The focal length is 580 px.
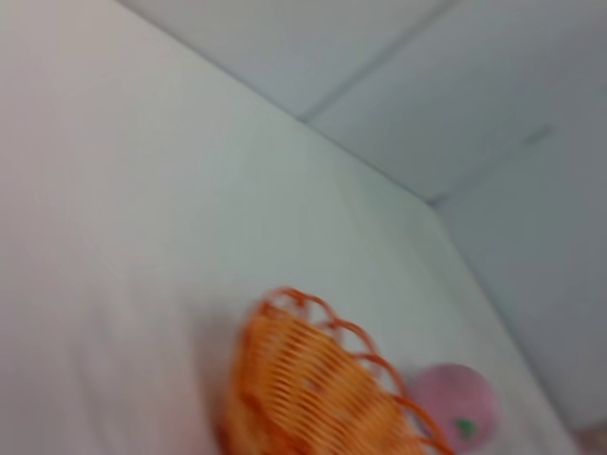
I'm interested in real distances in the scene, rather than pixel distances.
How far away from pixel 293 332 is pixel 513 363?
48.8cm

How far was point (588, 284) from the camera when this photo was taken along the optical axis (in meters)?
0.779

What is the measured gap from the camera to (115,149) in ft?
0.967

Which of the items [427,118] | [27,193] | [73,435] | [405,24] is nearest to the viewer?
[73,435]

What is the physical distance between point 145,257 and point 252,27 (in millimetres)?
269

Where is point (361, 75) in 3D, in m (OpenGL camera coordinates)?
(0.063, 0.152, -0.569)

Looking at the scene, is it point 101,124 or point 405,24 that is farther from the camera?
point 405,24

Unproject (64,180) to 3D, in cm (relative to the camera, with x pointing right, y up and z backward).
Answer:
(-10.1, 2.2, -25.3)

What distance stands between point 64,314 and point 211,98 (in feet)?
0.833

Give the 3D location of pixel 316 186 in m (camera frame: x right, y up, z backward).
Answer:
(0.016, 0.038, -0.495)

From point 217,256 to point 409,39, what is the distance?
341mm

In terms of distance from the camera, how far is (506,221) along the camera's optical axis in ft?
2.748

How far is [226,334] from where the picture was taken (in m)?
0.279

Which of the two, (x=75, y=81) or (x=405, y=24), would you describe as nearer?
(x=75, y=81)

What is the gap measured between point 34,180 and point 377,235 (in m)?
0.363

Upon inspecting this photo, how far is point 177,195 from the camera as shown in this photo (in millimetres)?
315

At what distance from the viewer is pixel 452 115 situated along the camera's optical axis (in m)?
0.690

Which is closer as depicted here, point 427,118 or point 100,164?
point 100,164

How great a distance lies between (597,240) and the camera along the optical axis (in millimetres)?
777

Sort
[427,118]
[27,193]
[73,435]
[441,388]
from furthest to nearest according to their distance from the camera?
1. [427,118]
2. [441,388]
3. [27,193]
4. [73,435]

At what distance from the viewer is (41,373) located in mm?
192

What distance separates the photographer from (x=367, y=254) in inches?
19.58

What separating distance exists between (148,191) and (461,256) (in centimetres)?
59.0
